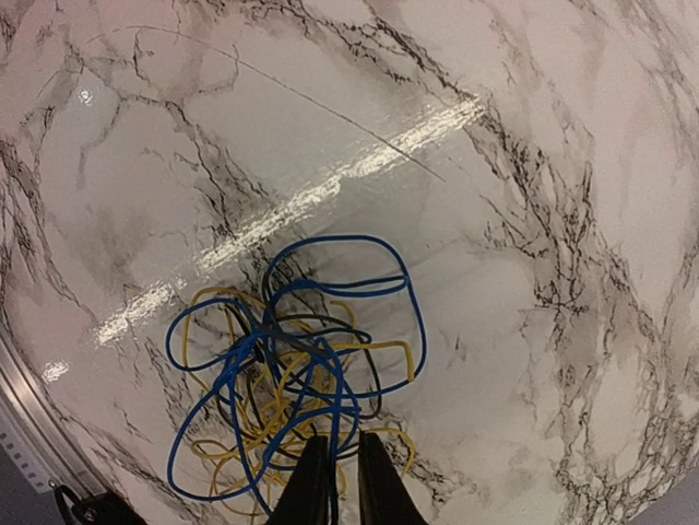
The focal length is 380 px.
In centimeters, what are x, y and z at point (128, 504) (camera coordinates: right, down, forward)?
(-16.6, 19.2, 21.9)

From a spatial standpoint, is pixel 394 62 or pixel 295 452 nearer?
pixel 394 62

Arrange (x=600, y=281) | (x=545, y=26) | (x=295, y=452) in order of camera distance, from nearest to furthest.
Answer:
(x=545, y=26) → (x=600, y=281) → (x=295, y=452)

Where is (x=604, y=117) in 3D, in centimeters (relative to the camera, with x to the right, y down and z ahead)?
(13.8, -7.4, 15.4)

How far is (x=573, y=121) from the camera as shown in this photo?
0.156 meters

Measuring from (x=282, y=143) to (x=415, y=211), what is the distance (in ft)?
0.223

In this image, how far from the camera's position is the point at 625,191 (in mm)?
160

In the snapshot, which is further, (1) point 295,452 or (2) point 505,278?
(1) point 295,452

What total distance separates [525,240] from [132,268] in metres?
0.200

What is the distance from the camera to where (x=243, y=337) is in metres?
0.181

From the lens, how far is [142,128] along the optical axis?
0.166 meters

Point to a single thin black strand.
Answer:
[328, 109]

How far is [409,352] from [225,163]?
126 millimetres

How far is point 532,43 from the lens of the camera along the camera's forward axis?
15.0cm

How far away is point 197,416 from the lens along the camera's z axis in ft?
0.629

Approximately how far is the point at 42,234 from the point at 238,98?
0.482ft

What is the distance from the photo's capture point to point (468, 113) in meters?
0.159

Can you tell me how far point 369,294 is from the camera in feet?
0.574
